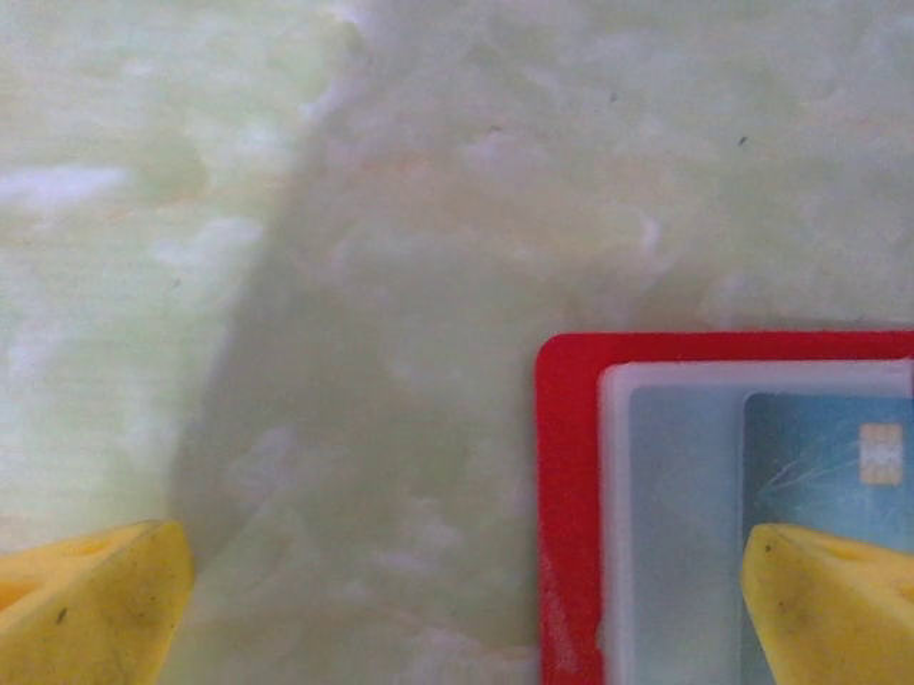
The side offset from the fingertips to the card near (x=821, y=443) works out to 6.5 centimeters right.
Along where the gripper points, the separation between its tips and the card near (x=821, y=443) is 1.2 centimeters.
